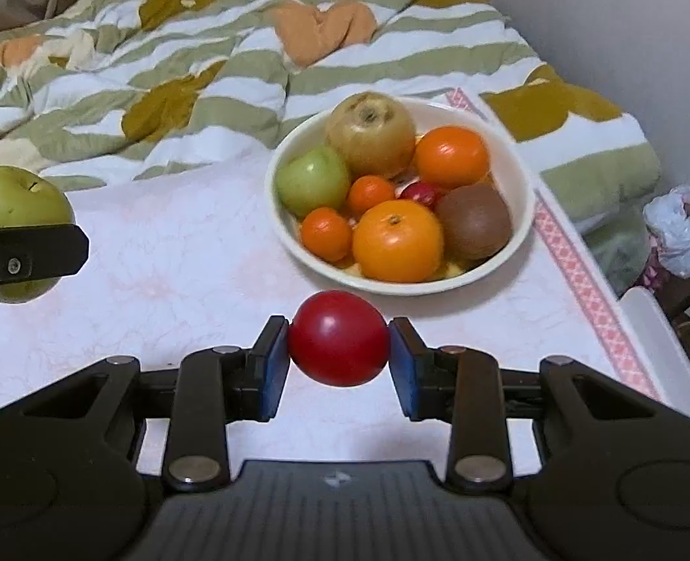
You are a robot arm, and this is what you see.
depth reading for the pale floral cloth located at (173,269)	348 millimetres
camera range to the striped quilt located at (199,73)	811 millimetres
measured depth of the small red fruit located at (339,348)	134 millimetres
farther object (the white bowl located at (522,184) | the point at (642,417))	the white bowl located at (522,184)
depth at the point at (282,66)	778 millimetres
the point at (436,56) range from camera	800 millimetres
